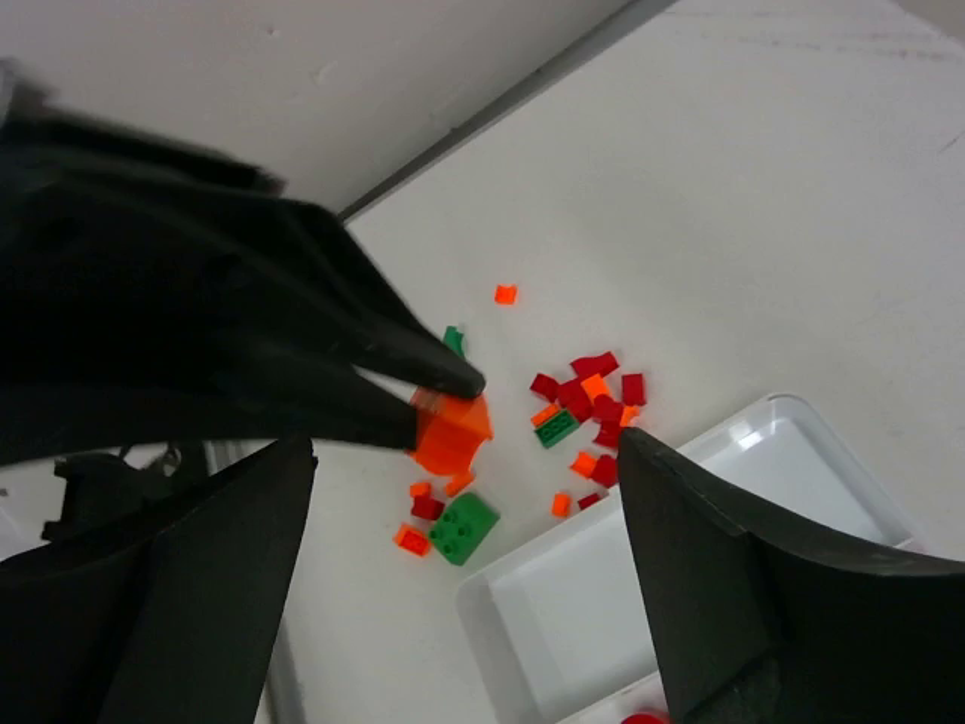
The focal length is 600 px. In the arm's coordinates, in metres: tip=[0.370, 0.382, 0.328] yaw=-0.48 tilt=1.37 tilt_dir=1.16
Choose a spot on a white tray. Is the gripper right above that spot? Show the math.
White tray: pixel (554, 617)
Spot straight below the gripper: (636, 588)
Error right in the picture: about -0.058 m
Error up in the picture: about -0.016 m
Picture right, in the arm's axes = (cos(yaw), sin(yaw)) = (cos(-0.48), sin(-0.48)) = (0.887, -0.462)
Picture up, in the arm's axes = (-sin(yaw), cos(yaw)) = (0.462, 0.887)
Move = error right * picture right + error up * picture up = -0.058 * (0.887, -0.462) + (-0.016) * (0.462, 0.887) = (-0.059, 0.013) m
Target = tip + move = (0.370, 0.382) + (-0.059, 0.013) = (0.311, 0.395) m
Length of the move = sqrt((-0.059)^2 + 0.013^2) = 0.060 m
Lined up (within 0.02 m)? 0.060 >= 0.02, so no
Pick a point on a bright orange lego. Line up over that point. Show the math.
Bright orange lego: pixel (551, 411)
Spot straight below the gripper: (636, 588)
Error right in the picture: about -0.047 m
Error up in the picture: about 0.131 m
Picture right, in the arm's axes = (cos(yaw), sin(yaw)) = (cos(-0.48), sin(-0.48)) = (0.887, -0.462)
Picture up, in the arm's axes = (-sin(yaw), cos(yaw)) = (0.462, 0.887)
Move = error right * picture right + error up * picture up = -0.047 * (0.887, -0.462) + 0.131 * (0.462, 0.887) = (0.019, 0.138) m
Target = tip + move = (0.370, 0.382) + (0.019, 0.138) = (0.389, 0.520) m
Length of the move = sqrt(0.019^2 + 0.138^2) = 0.139 m
Lined up to begin with (within 0.02 m)? 0.139 >= 0.02, so no
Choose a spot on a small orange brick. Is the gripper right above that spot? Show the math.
Small orange brick: pixel (561, 501)
Spot straight below the gripper: (636, 588)
Error right in the picture: about -0.046 m
Error up in the picture: about 0.062 m
Picture right, in the arm's axes = (cos(yaw), sin(yaw)) = (cos(-0.48), sin(-0.48)) = (0.887, -0.462)
Picture up, in the arm's axes = (-sin(yaw), cos(yaw)) = (0.462, 0.887)
Move = error right * picture right + error up * picture up = -0.046 * (0.887, -0.462) + 0.062 * (0.462, 0.887) = (-0.012, 0.076) m
Target = tip + move = (0.370, 0.382) + (-0.012, 0.076) = (0.358, 0.458) m
Length of the move = sqrt((-0.012)^2 + 0.076^2) = 0.077 m
Lined up (within 0.02 m)? 0.077 >= 0.02, so no
